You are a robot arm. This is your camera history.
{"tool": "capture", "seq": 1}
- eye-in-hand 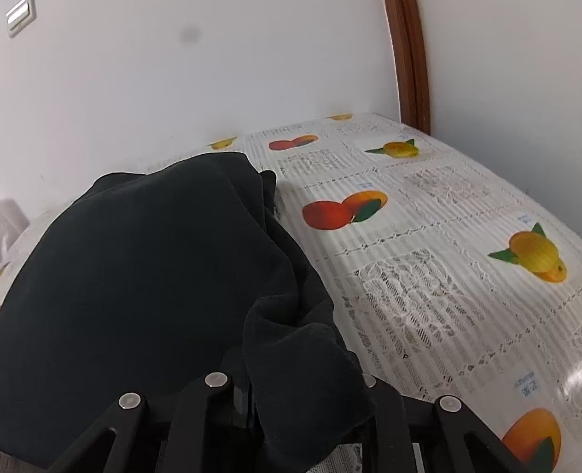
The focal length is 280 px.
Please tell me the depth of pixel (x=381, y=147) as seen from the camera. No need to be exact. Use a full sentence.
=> Relative to the camera, pixel (x=381, y=147) sits at a depth of 38cm.
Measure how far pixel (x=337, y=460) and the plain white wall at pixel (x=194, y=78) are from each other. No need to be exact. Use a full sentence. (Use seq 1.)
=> The straight-line distance between pixel (x=337, y=460) and the plain white wall at pixel (x=194, y=78) is 60cm.
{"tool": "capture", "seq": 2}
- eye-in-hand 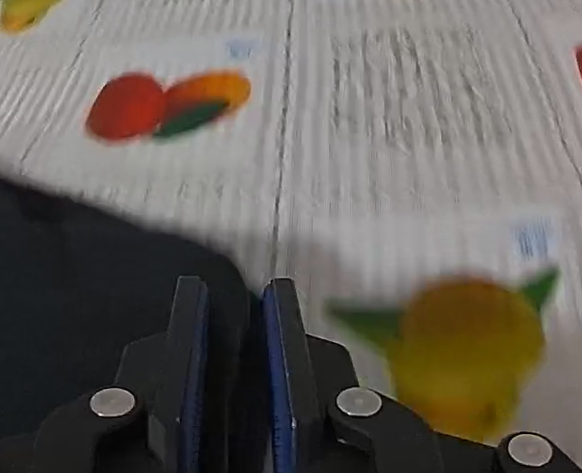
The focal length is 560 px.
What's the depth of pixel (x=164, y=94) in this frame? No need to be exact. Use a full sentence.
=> The estimated depth of pixel (x=164, y=94) from the camera is 26cm.
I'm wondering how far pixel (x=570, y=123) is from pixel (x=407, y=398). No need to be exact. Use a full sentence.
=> The distance from pixel (x=407, y=398) to pixel (x=570, y=123) is 14cm.
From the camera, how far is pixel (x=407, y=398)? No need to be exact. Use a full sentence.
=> The z-distance from the camera to pixel (x=407, y=398) is 17cm.
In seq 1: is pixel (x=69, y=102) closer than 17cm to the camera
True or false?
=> False.
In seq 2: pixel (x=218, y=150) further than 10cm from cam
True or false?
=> True.
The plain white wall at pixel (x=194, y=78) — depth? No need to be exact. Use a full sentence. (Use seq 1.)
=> Along the camera's viewing axis, the plain white wall at pixel (x=194, y=78) is 48cm out.
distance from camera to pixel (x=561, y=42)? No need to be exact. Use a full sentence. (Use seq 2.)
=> Relative to the camera, pixel (x=561, y=42) sits at a depth of 25cm.
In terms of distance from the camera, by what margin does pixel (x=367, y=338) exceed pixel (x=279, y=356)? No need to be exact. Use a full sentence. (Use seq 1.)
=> The depth of pixel (x=367, y=338) minus the depth of pixel (x=279, y=356) comes out to 6cm.
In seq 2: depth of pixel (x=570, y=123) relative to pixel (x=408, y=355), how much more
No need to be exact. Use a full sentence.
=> Pixel (x=570, y=123) sits deeper in the scene than pixel (x=408, y=355), by 4cm.
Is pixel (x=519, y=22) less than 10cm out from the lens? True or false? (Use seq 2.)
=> False.
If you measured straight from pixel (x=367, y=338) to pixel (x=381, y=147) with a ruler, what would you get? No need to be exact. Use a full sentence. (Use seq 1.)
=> The actual distance between pixel (x=367, y=338) and pixel (x=381, y=147) is close to 30cm.
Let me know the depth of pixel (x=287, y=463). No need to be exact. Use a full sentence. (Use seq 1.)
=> Pixel (x=287, y=463) lies at roughly 6cm from the camera.
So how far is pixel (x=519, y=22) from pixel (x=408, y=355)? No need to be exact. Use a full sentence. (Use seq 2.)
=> The direct distance between pixel (x=519, y=22) and pixel (x=408, y=355) works out to 19cm.
